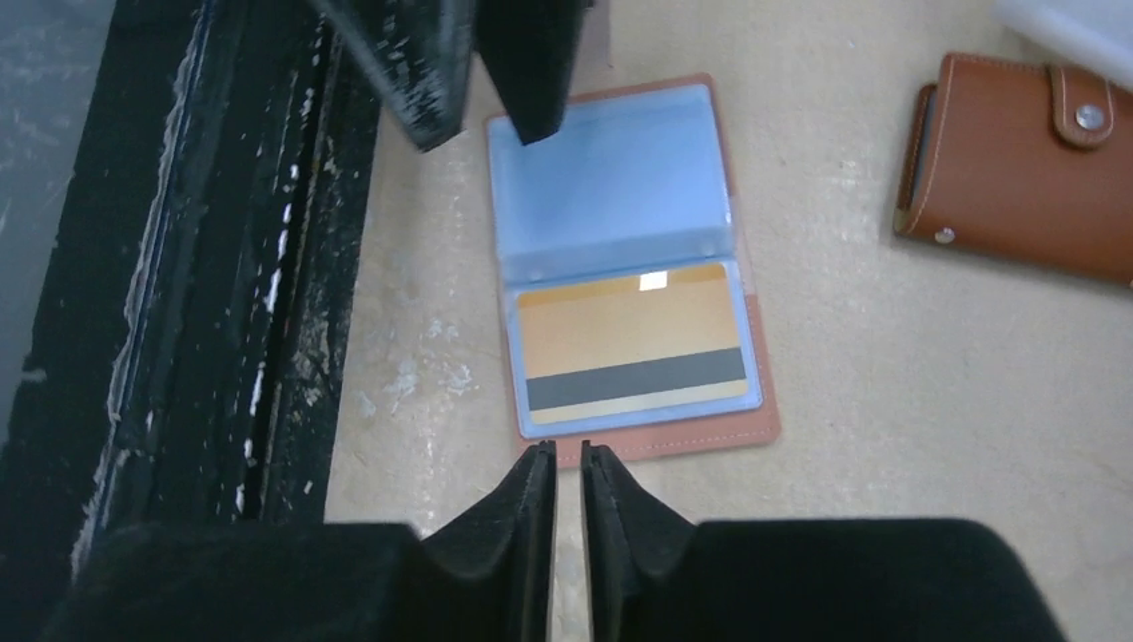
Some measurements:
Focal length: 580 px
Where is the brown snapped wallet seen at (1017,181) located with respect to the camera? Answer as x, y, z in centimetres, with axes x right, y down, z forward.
[16.9, -5.6, 21.9]
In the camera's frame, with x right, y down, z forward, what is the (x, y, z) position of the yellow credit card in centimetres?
[2.0, 0.4, 23.2]
